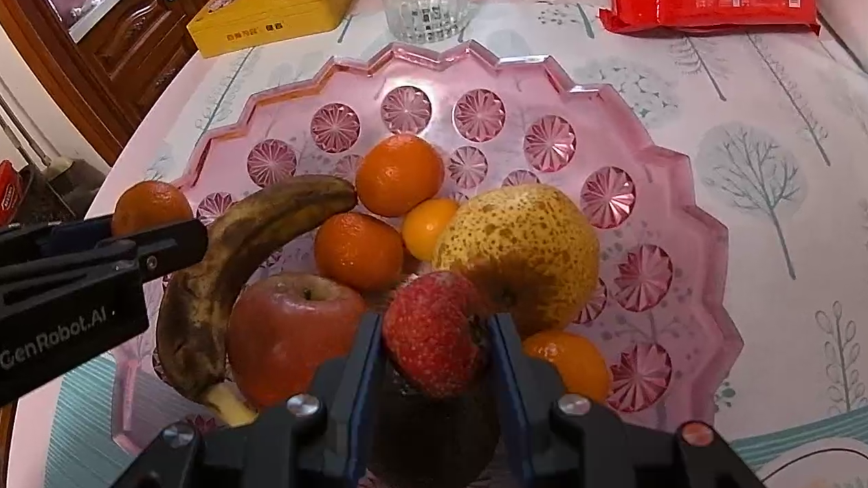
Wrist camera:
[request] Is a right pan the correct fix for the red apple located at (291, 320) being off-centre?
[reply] no
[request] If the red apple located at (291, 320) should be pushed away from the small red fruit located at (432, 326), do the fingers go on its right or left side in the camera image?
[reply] right
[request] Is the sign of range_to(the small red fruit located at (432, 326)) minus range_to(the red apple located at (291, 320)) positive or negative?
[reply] negative
